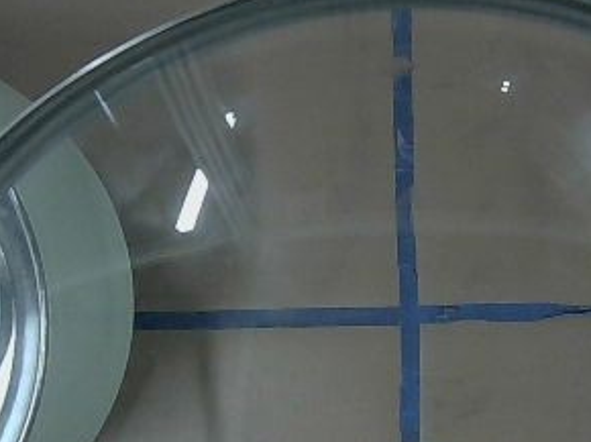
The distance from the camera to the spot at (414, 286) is 19.2 inches.
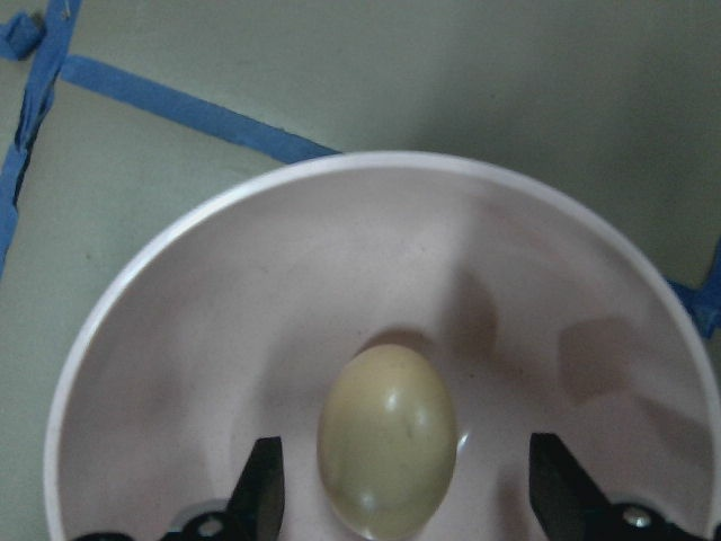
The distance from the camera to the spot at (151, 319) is 5.3 inches.
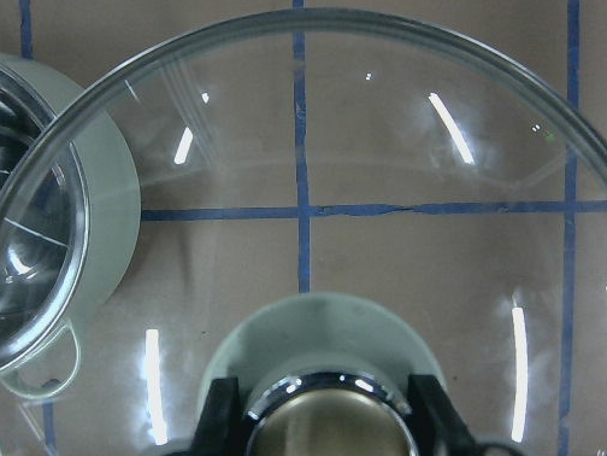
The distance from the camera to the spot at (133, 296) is 19.9 inches.
